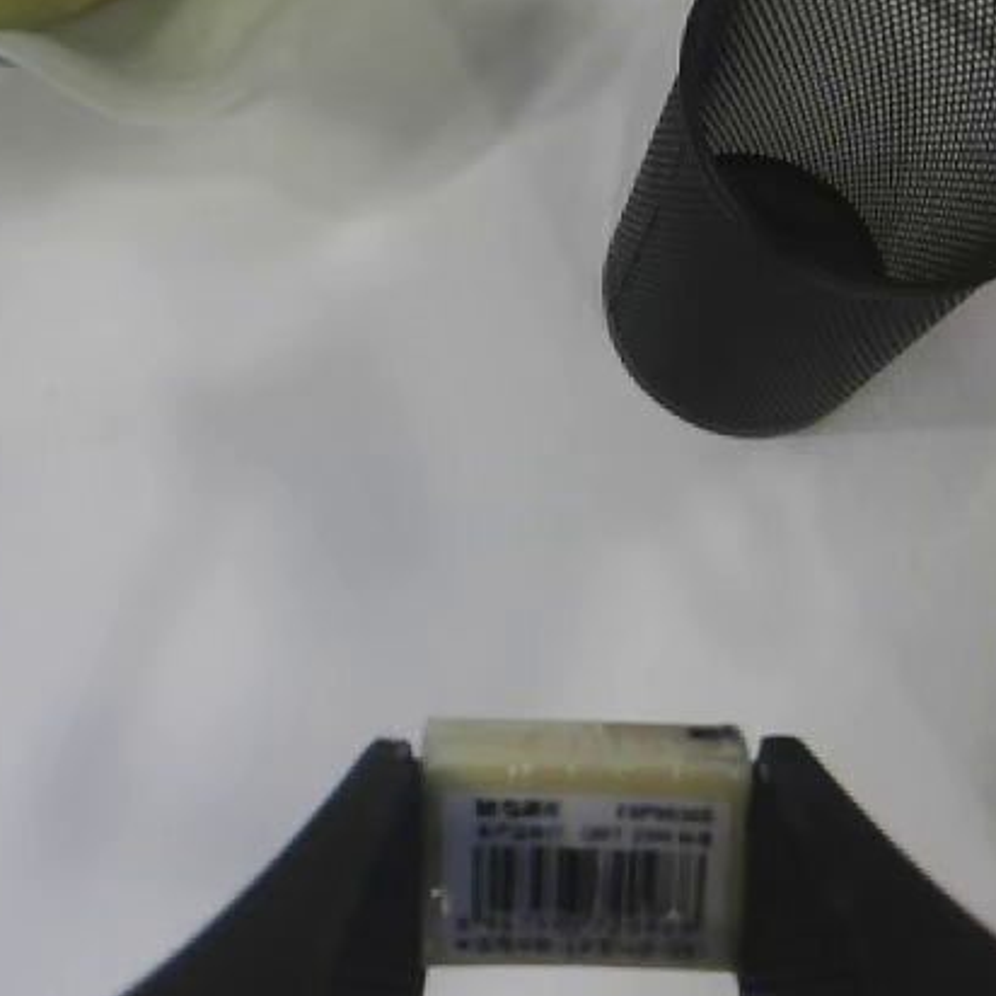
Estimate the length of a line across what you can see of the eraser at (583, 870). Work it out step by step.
Physical size ≈ 2.3 cm
Endpoints: (582, 966), (586, 724)
Apparent size = √((586 − 582)² + (966 − 724)²) = 242 px
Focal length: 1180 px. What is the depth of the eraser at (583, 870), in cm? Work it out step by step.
Depth = focal length × physical size / apparent size = 1180 × 2.3 / 242 = 11.2 cm
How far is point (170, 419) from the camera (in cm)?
30.2
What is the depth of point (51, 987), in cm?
27.0
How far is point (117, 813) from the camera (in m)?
0.28
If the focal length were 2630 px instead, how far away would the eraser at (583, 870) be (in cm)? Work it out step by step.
Depth = focal length × physical size / apparent size = 2630 × 2.3 / 242 = 25.0 cm
